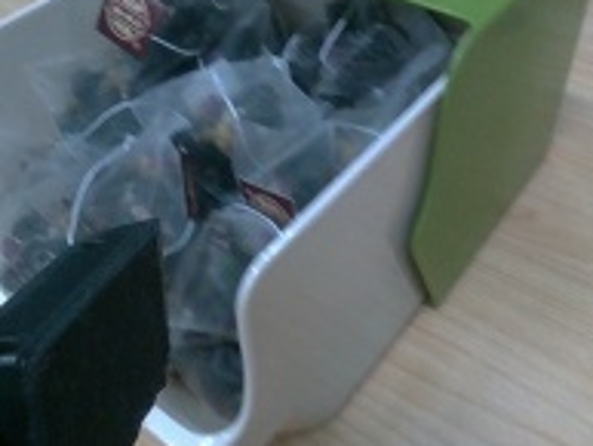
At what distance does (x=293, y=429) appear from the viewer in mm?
236

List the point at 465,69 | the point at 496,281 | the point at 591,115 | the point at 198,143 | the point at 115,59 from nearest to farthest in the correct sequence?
the point at 465,69, the point at 198,143, the point at 115,59, the point at 496,281, the point at 591,115

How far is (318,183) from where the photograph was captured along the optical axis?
0.634 feet

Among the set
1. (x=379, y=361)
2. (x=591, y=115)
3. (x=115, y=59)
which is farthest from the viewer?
(x=591, y=115)

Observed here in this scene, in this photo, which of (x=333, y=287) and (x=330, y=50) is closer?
(x=333, y=287)

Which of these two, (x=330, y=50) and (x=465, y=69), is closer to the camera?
(x=465, y=69)

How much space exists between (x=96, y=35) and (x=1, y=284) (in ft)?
0.31

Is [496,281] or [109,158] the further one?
[496,281]

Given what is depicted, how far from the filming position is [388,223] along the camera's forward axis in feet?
0.65

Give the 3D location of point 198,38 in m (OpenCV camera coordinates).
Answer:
(-0.032, -0.062, 0.228)

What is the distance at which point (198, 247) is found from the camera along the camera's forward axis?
7.56 inches

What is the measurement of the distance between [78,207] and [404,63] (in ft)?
0.35

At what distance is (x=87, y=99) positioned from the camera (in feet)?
0.77

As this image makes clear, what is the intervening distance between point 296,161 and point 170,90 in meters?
0.05

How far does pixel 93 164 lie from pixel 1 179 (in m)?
0.04

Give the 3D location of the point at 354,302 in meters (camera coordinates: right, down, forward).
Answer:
(0.018, 0.024, 0.203)

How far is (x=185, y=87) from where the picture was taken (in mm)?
215

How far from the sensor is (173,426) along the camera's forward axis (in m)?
0.18

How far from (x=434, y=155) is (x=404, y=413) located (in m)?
0.10

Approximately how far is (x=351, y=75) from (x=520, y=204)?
0.441 feet

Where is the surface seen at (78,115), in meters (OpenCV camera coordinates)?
(-0.074, -0.037, 0.235)

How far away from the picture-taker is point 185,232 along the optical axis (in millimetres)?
195

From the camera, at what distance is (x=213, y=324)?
0.18 m
